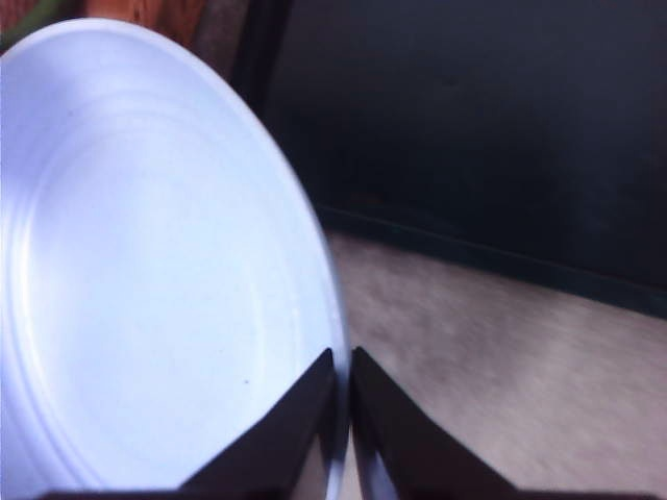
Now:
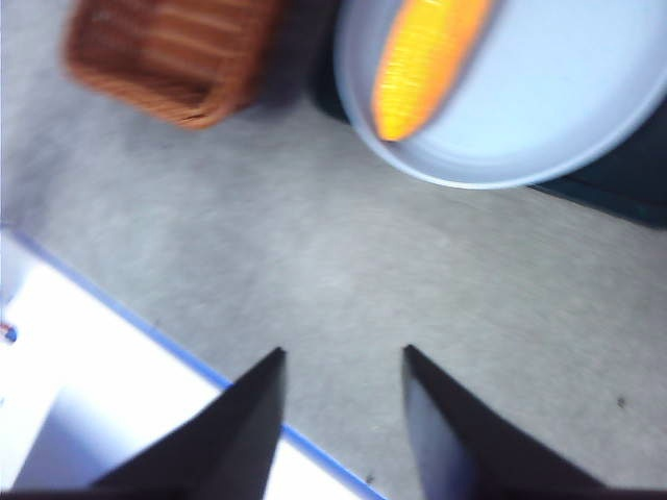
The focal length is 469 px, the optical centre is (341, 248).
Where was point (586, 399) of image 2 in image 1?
out of view
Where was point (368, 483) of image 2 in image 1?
out of view
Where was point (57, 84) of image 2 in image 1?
out of view
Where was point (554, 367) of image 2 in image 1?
out of view
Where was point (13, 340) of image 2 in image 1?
out of view
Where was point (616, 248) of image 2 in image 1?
[629, 352]
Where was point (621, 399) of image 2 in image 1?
out of view
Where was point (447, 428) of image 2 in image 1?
on the gripper
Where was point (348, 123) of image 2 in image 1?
hidden
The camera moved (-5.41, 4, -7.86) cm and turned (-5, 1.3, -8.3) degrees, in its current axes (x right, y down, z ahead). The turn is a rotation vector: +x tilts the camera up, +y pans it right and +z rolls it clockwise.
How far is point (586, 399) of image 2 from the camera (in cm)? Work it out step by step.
Match in image 1: out of view, so can't triangulate
Estimated depth ~ 26.8 cm
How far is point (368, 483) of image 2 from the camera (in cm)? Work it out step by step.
Match in image 1: out of view, so can't triangulate
Estimated depth ~ 31.5 cm
